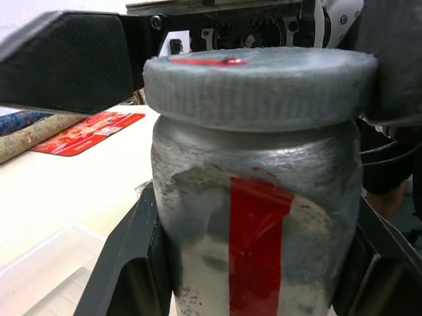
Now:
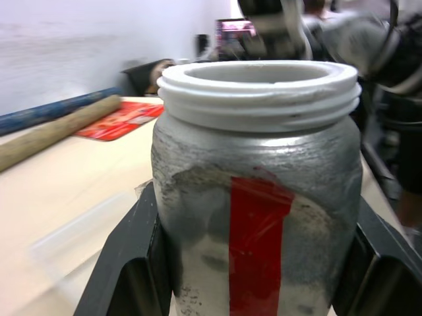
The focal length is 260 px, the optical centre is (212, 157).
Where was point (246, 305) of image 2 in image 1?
on the gripper
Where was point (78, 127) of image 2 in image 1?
[36, 141]
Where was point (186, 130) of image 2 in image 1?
moved
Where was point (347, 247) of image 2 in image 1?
on the gripper
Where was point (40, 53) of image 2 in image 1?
out of view
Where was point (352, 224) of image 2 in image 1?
on the gripper
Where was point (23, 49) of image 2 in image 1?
out of view
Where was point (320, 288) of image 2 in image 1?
on the gripper
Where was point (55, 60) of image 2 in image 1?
hidden
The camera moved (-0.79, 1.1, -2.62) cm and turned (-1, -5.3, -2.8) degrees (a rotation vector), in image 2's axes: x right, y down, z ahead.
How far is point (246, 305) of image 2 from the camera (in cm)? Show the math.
Same point in image 1: it moves with the camera, so can't triangulate
Depth by eye ≈ 6.3 cm
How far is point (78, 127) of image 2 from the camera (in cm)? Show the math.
Same point in image 1: (36, 141)
Lens distortion: small
Without the rotation = (36, 141) rotated by (1, 5.3, 2.8) degrees = (70, 130)
Shift in x = 70 - 78 = -8 px, too small to triangulate
Depth by eye ≈ 65.5 cm
